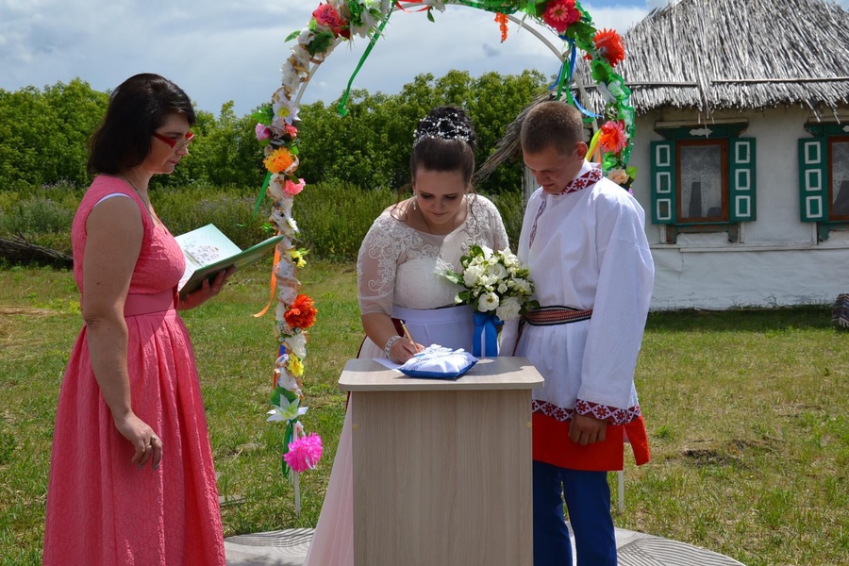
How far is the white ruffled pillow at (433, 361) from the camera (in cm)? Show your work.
Edges: (405, 362), (477, 361)
True span ~ 23.3 cm
Span in the image = sqrt((477 - 405)**2 + (362 - 361)**2) = 72 px
Focal length ~ 840 px
Depth = focal length * true span / span in the image = 840 * 23.3 / 72 = 271.8 cm
